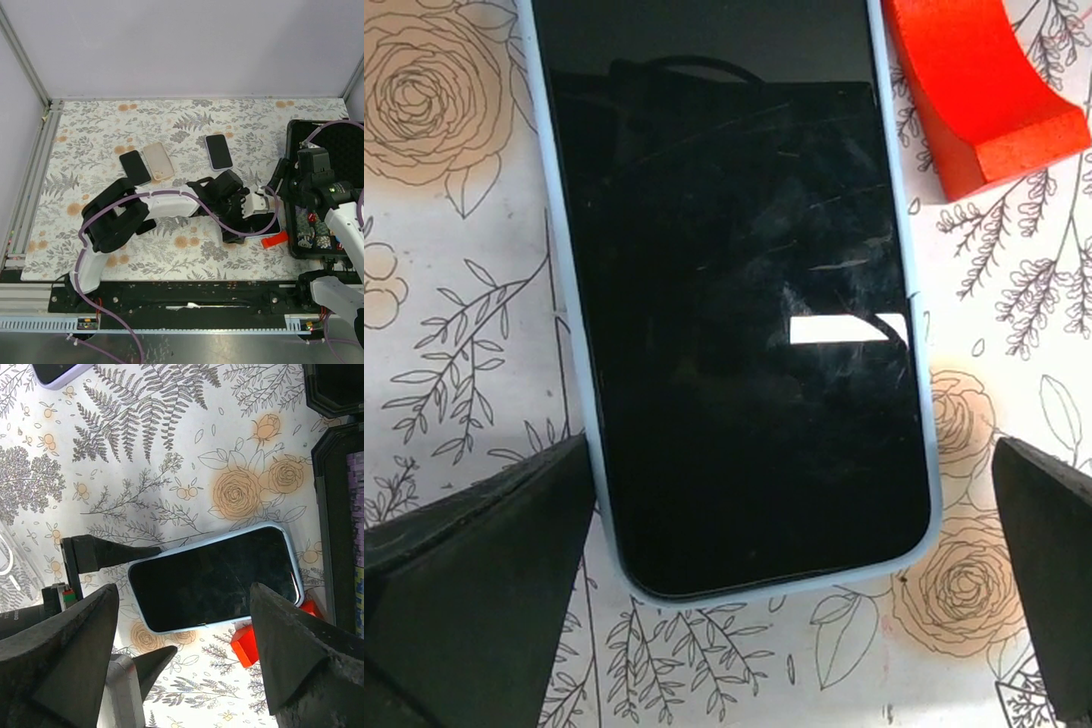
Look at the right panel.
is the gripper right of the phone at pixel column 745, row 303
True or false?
true
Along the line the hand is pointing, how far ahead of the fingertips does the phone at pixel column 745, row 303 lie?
The axial distance from the jaws to the phone at pixel column 745, row 303 is 21 mm.
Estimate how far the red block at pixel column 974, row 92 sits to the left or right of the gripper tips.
Taken left-right from the claw, the red block at pixel column 974, row 92 is located 38 mm to the right.
